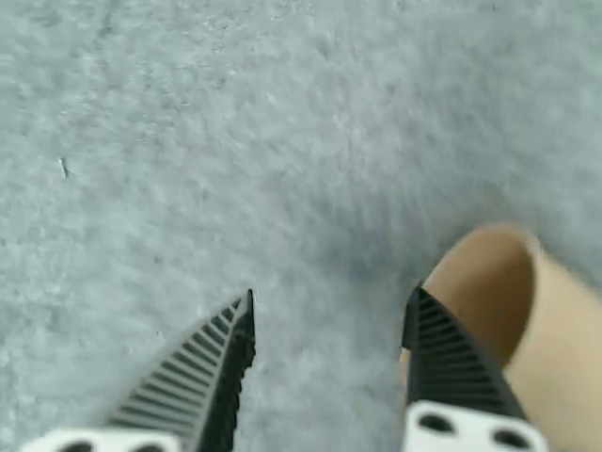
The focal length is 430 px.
Say the depth of the spot at (419,377).
Answer:
around 3.5 inches
For my depth test, please say which of the spot at (455,357) and the spot at (509,83) is the farther object.
Answer:
the spot at (509,83)
Which of the spot at (207,398) and the spot at (541,26) is at the front, depth-wise?
Answer:
the spot at (207,398)
